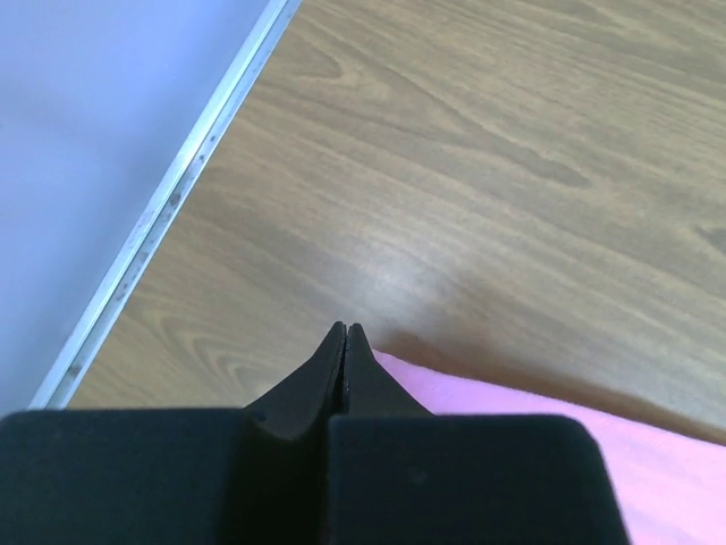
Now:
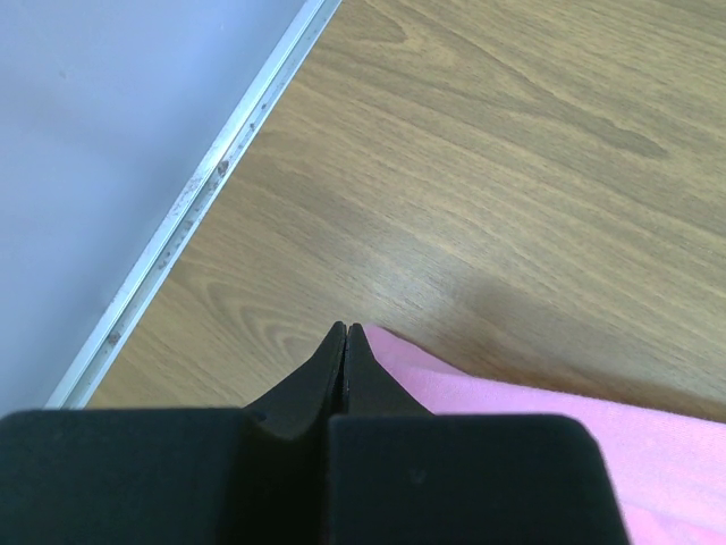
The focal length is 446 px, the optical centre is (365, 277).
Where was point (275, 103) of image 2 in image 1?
[221, 137]
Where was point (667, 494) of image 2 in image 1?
hidden
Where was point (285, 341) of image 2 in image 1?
[236, 371]
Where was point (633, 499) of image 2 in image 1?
hidden
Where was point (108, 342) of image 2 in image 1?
[69, 373]
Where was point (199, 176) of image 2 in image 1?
[151, 209]
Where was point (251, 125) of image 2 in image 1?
[201, 157]
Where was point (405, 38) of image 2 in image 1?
[342, 73]
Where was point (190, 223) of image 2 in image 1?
[145, 254]
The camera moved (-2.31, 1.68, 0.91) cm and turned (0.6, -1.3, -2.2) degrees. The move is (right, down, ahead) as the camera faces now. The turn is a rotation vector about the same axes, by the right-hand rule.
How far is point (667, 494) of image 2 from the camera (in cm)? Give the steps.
Match in image 1: hidden, so can't triangulate
Depth by eye ≈ 17.3 cm
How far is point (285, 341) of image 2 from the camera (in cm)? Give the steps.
Match in image 1: (236, 371)
Lens distortion: small
With the camera's turn undone = (236, 371) rotated by (-0.6, 1.3, 2.2) degrees = (243, 370)
Disparity in x = 243 - 285 = -42 px
Pixels from centre = 243 - 365 = -122 px
Depth = (focal length * move right - pixels from centre * move ahead) / disparity = (446 * (-2.31) - (-122) * 0.91) / (-42) = (-1030.26 - (-111.02)) / (-42) = -919.24 / (-42) = 21.9 cm
